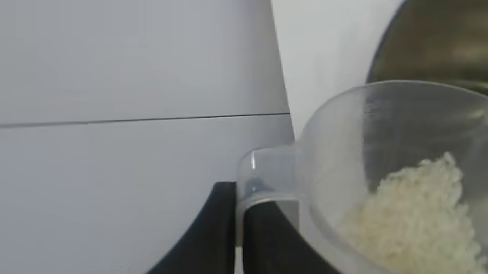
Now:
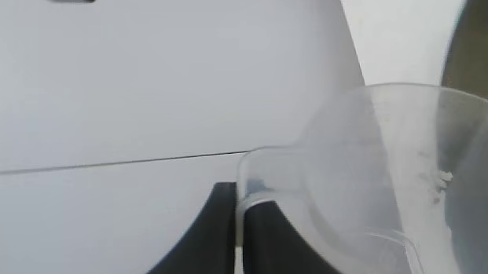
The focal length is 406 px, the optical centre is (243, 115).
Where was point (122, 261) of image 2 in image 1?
[8, 209]
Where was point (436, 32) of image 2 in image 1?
[360, 27]
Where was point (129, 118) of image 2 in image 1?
[32, 55]
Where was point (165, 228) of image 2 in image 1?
[62, 179]
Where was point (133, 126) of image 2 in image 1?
[36, 65]
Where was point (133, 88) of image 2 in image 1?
[41, 23]
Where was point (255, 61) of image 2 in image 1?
[177, 23]
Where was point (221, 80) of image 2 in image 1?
[140, 35]
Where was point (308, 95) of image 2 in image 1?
[224, 67]
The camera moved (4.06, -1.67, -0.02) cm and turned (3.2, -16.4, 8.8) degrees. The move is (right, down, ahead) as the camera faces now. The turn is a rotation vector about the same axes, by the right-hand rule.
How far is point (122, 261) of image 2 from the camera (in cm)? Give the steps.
Same point in image 1: (8, 209)
Lens distortion: small
Without the rotation = (8, 209) rotated by (-3.2, 16.4, -8.8) degrees = (158, 245)
Parallax in x = 158 − 122 = 36 px
Pixels from centre = 158 − 243 = -85 px
Depth = (focal length × move right − pixels from centre × move ahead) ÷ parallax = (406 × 4.06 − (-85) × (-0.02)) ÷ 36 = (1648.36 − 1.7) ÷ 36 = 1646.66 ÷ 36 = 45.7 cm
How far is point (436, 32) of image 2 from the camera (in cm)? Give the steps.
Same point in image 1: (360, 27)
Lens distortion: small
Without the rotation = (360, 27) rotated by (-3.2, 16.4, -8.8) degrees = (482, 12)
Parallax in x = 482 − 436 = 46 px
Pixels from centre = 482 − 243 = 239 px
Depth = (focal length × move right − pixels from centre × move ahead) ÷ parallax = (406 × 4.06 − 239 × (-0.02)) ÷ 46 = (1648.36 − (-4.78)) ÷ 46 = 1653.14 ÷ 46 = 35.9 cm
